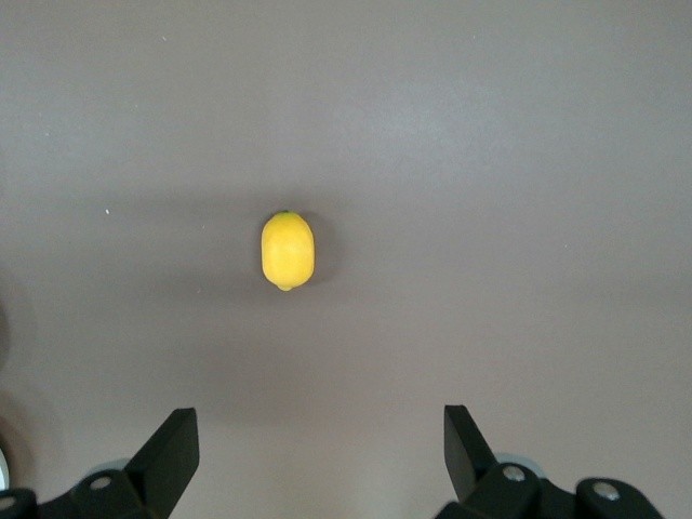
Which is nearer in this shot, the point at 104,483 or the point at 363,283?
the point at 104,483

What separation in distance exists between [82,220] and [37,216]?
0.056 m

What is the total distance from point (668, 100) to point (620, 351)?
31.1cm

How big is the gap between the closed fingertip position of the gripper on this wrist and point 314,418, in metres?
0.436

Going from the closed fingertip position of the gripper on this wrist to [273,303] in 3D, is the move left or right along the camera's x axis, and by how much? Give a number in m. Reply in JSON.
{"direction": "left", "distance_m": 0.085}

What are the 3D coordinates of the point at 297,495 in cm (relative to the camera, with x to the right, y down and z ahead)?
(-7.3, 33.8, 59.9)

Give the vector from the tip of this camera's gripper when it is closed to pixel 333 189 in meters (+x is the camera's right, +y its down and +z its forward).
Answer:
(-0.007, -0.145, 0.335)

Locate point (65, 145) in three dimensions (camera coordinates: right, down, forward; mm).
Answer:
(-334, -137, 489)

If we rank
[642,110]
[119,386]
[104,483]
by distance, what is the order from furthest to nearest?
1. [119,386]
2. [642,110]
3. [104,483]

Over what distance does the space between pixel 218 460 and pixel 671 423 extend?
627mm

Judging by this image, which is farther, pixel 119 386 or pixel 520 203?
pixel 119 386

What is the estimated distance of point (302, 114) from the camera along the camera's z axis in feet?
1.572

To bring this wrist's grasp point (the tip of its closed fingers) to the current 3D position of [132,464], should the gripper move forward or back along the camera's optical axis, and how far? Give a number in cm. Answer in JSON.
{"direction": "back", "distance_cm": 5.0}

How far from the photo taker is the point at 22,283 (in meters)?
0.529

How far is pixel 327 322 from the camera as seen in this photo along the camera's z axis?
0.537m

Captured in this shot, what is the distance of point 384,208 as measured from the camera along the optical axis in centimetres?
50.3

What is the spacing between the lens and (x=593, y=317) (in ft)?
1.747

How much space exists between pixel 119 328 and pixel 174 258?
123 mm

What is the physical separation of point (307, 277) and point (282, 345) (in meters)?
0.119

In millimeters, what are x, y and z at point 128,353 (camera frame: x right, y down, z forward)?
(-292, 121, 549)

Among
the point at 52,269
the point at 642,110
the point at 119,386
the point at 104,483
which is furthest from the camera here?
the point at 119,386

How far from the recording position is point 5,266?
1.717 feet

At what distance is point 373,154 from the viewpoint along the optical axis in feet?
1.603

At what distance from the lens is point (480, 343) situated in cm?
54.2

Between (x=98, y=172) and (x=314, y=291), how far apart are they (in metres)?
0.295

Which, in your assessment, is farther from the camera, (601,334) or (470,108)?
(601,334)

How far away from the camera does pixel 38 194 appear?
0.502m
